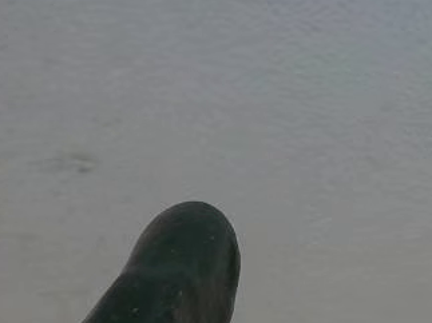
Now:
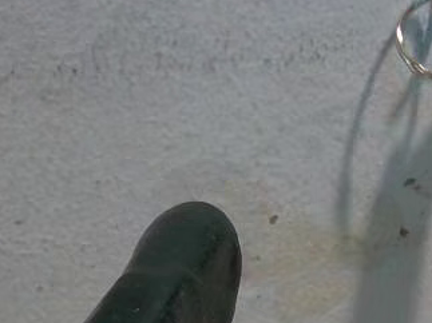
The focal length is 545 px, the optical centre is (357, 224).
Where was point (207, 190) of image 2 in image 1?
out of view
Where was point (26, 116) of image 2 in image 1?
out of view
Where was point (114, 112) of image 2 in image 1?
out of view
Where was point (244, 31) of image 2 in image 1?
out of view
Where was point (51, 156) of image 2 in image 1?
out of view
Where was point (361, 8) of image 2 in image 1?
out of view
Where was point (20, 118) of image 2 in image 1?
out of view
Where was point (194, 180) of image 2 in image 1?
out of view
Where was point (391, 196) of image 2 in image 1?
out of view
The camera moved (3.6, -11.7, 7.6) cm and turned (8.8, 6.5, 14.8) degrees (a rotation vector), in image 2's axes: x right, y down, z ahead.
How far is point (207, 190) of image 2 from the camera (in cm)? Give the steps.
Same point in image 1: out of view, so can't triangulate
Depth by eye ≈ 21.8 cm
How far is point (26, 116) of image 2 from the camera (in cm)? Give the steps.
Same point in image 1: out of view, so can't triangulate
Depth by eye ≈ 18.4 cm
